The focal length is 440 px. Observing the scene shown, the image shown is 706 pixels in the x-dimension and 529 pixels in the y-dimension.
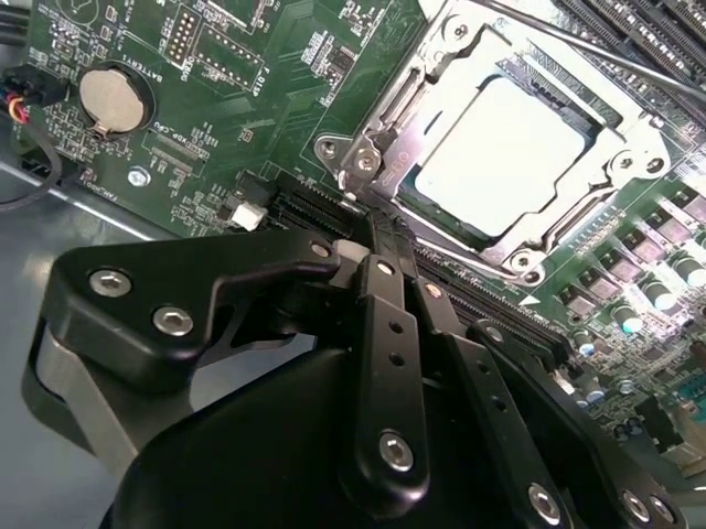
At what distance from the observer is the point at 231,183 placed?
0.514 feet

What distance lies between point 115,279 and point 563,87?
12.9 centimetres

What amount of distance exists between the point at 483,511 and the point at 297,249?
0.066 metres

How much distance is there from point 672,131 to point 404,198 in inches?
3.45

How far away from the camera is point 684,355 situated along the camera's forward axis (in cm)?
19.2

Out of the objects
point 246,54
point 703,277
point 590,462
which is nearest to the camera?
point 590,462

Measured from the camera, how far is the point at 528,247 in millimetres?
160

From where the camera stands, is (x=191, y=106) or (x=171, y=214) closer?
(x=191, y=106)

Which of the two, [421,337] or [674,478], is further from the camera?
[674,478]

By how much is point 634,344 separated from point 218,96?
0.641 ft

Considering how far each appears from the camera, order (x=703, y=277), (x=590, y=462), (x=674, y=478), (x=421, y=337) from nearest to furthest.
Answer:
1. (x=590, y=462)
2. (x=421, y=337)
3. (x=703, y=277)
4. (x=674, y=478)

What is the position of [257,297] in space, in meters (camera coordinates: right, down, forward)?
(-0.021, 0.008, 0.097)

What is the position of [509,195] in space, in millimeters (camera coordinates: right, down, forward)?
(53, -22, 146)

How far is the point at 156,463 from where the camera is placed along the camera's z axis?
0.176 feet

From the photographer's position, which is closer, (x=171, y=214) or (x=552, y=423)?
(x=552, y=423)

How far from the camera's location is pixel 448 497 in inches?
2.63

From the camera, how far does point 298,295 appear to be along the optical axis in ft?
0.348

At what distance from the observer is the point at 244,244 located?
9.8 centimetres

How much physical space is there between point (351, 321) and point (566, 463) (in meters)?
0.054

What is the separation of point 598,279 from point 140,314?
15.9cm

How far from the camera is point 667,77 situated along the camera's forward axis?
0.128 metres

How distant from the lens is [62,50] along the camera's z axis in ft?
0.440

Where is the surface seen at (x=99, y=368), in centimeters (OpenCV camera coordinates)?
(-3.9, 1.7, 6.8)
